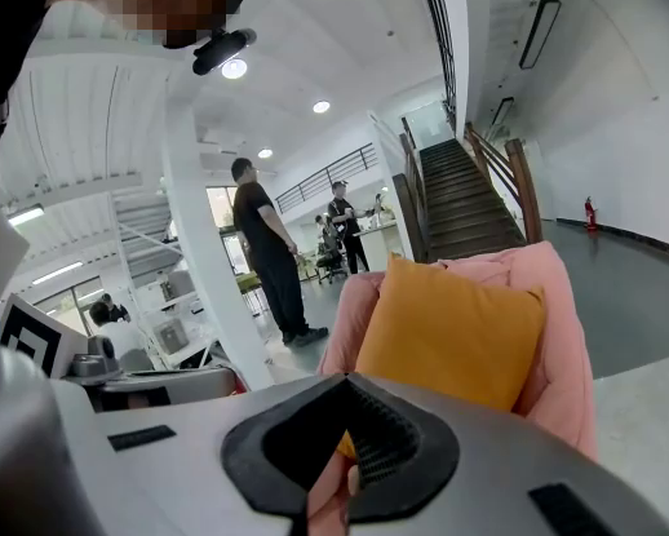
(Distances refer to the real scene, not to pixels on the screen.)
the point at <178, 252> ↔ the point at <446, 147> distance: 6.14 metres
sensor-to-point at <242, 217> distance: 1.47 metres
range to the point at <446, 147>: 4.46 metres
additional distance the point at <389, 116> beyond the point at <178, 252>: 4.31 metres
viewer distance to the point at <329, 242>: 4.02 metres
